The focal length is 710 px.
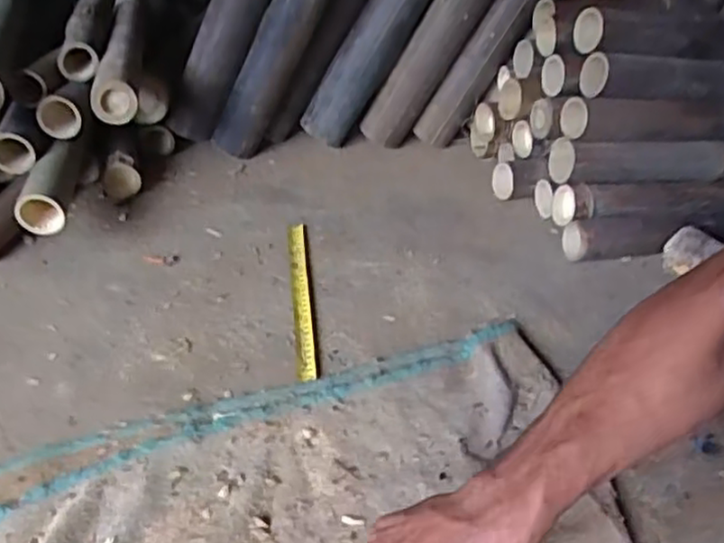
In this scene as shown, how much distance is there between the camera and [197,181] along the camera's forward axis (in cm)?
103.6

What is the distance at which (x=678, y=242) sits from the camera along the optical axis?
0.90 metres

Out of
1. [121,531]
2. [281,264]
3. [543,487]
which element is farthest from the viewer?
[281,264]

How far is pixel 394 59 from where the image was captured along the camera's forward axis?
1.10m

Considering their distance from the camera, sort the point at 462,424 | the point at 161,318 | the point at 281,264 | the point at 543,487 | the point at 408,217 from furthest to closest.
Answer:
the point at 408,217, the point at 281,264, the point at 161,318, the point at 462,424, the point at 543,487

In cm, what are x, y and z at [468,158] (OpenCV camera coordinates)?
(17.2, -18.3, 116.4)

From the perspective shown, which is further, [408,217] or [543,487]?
[408,217]

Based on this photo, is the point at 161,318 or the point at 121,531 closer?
the point at 121,531

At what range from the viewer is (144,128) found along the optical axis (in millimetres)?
1044

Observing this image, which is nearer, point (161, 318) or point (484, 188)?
point (161, 318)

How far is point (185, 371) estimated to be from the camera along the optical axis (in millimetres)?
743

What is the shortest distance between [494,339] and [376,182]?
0.37 m

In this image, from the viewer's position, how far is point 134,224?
94.8cm

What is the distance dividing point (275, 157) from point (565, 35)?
17.67 inches

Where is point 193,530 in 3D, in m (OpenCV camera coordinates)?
(-0.143, 0.220, 0.593)

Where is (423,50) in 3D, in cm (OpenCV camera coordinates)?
(9.3, -33.4, 109.5)

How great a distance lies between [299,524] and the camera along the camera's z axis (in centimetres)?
61.3

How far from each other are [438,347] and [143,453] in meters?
0.34

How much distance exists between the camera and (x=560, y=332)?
85.2 cm

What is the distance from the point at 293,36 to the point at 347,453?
634 mm

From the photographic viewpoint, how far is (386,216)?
1010 mm

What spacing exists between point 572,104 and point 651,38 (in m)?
0.14

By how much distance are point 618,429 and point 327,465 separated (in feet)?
1.03
